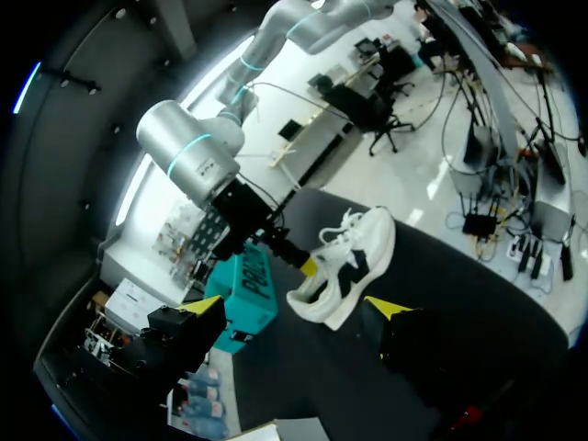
Taking 0.17 meters as the threshold, is the shoe at <345, 265> beyond it from the camera? True or false?
Answer:
True.
Out of the point at <195, 102> and the point at <230, 368>, which one is the farther away?
Answer:
The point at <195, 102>.
Camera distance of the point at <423, 217>? Answer in meters.
Answer:
About 1.13 meters.
Report the depth value at the point at <285, 143>. Answer in meters.
Answer:
About 3.00 meters.
From where the camera sits, does the point at <363, 70> lie nearer than the point at <208, 75>? True or false?
Answer:
False.
how far away is the point at <192, 205> from the camera in this shot
Answer in meters.
Answer:
About 2.84 meters.
